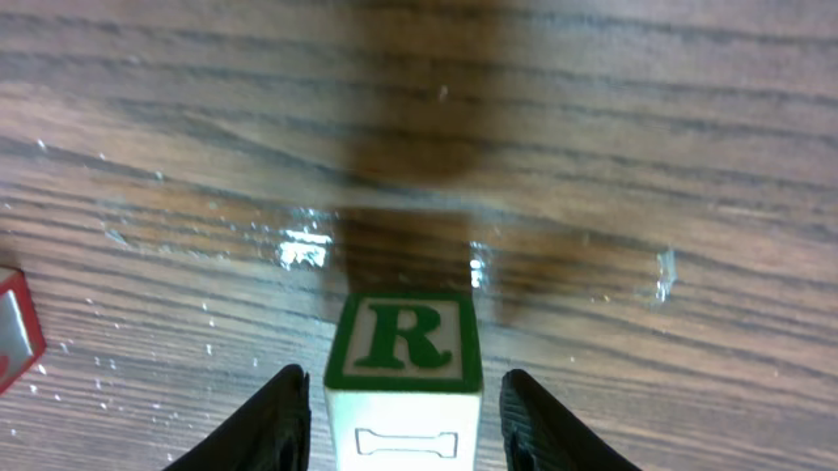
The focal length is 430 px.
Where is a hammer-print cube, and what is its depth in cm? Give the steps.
Pixel: (402, 370)
Opposite edges: (325, 382), (481, 382)
Size in pixels = 481 - 325 = 156 px
Actual size: about 2.9 cm
Depth = focal length * actual size / size in pixels = 430 * 2.9 / 156 = 8.0 cm
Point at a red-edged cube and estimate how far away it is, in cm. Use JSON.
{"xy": [21, 338], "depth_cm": 10.8}
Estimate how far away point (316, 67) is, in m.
0.077
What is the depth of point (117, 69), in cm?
7.9
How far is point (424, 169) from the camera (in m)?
0.086
